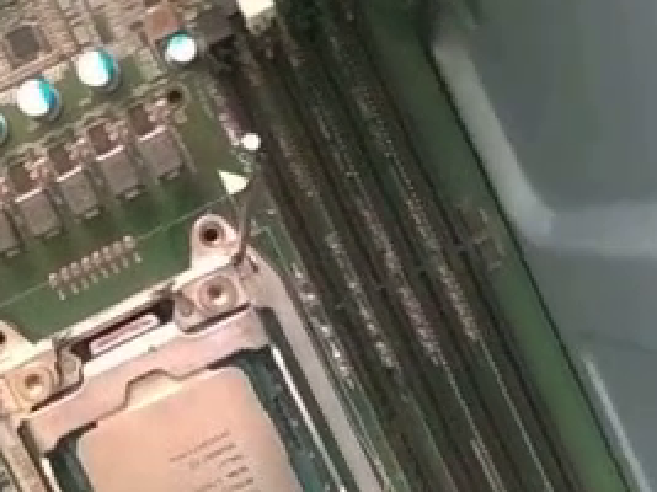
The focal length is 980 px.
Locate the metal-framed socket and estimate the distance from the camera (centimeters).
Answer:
(18,387), 21.6 centimeters

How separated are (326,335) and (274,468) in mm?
33

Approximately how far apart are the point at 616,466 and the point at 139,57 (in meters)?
0.150

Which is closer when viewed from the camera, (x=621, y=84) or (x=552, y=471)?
(x=621, y=84)

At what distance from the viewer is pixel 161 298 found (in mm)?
223

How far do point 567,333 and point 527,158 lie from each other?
4.3 cm

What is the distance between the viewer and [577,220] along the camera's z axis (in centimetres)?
20.9

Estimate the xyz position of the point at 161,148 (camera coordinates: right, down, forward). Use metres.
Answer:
(-0.038, -0.022, 0.218)

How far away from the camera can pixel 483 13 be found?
20.8 centimetres

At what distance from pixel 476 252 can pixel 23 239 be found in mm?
106

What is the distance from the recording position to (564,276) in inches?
8.72

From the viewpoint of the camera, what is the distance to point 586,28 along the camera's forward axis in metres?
0.169

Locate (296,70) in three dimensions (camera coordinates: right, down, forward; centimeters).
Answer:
(-0.8, -4.1, 22.8)

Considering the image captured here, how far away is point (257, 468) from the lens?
0.222m

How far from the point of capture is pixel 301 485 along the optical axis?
0.227 m

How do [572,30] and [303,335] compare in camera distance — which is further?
[303,335]

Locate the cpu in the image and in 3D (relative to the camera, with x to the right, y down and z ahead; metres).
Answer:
(205, 485), at (-0.028, 0.055, 0.220)

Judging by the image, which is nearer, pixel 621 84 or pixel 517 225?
pixel 621 84

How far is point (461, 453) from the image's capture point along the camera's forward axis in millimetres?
233

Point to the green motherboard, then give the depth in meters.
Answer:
(33, 13), 0.221 meters
